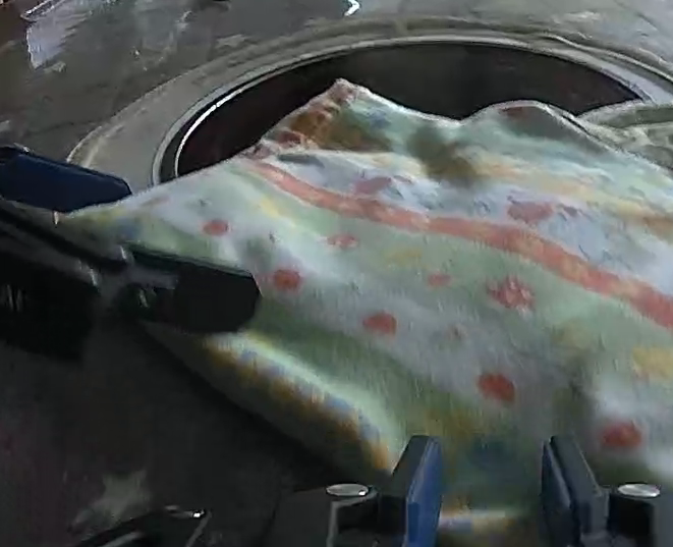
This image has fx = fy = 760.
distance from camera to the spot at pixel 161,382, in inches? Maybe 8.7in.
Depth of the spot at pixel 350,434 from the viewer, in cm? That's 16.0cm.
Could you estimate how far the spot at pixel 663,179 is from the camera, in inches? Close to 9.5in.
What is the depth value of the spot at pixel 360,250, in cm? The depth is 22.7cm.
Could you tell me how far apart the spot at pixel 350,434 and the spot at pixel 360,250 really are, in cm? It's about 7.9cm.
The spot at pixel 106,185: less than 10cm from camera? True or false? False
